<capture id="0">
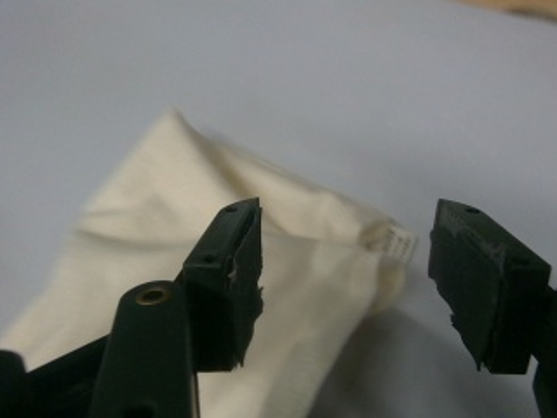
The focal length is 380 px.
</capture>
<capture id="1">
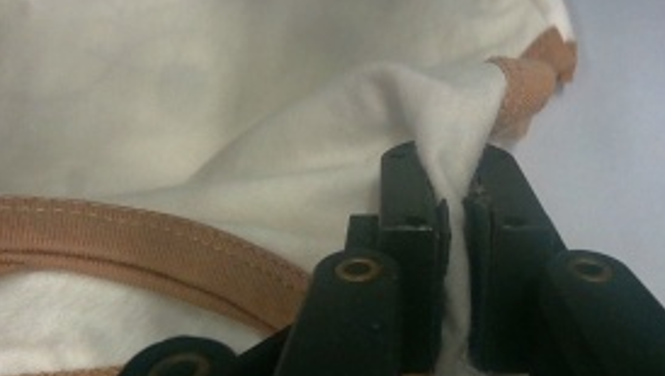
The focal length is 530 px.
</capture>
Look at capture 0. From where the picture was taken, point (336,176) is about 17.0 centimeters away.
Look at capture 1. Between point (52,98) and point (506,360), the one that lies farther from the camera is point (52,98).
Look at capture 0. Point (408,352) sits 12.8 centimeters from the camera.
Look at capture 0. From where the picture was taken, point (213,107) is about 21.3 centimeters away.
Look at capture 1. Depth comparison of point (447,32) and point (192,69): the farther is point (192,69).
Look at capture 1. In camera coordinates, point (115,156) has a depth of 20.3 centimeters.
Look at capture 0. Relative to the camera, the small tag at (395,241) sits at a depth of 14.8 centimeters.
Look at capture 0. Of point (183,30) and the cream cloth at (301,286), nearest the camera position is the cream cloth at (301,286).
